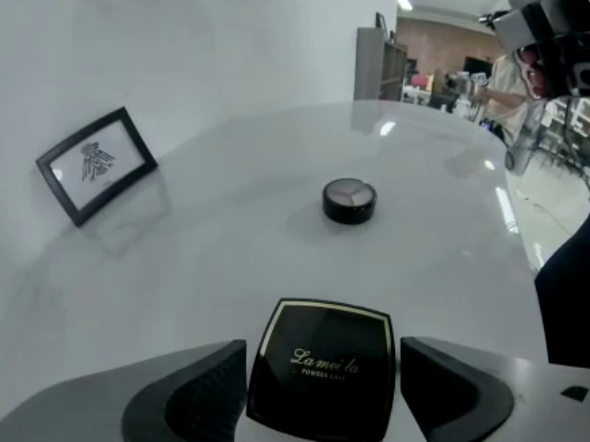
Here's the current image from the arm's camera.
In this picture, how far from the camera is the small round dark jar at (349, 202)?
1. 26.8cm 2. 41.5cm 3. 11.2cm 4. 17.3cm
Answer: 4
Check whether the width of the small round dark jar at (349, 202) is under 10cm.
1. No 2. Yes
Answer: 2
